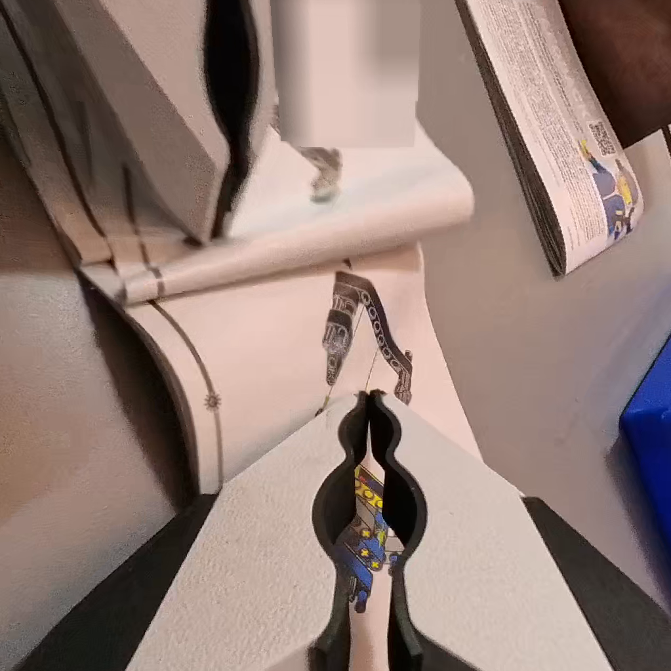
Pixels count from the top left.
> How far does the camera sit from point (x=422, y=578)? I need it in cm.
7.2 cm
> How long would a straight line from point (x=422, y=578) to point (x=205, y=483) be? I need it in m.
0.059 m
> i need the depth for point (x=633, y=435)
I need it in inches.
10.0 in
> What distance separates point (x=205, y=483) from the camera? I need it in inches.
4.5 in
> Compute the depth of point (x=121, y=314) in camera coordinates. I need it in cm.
12.2 cm
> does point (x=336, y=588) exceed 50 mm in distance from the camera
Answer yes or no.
Yes
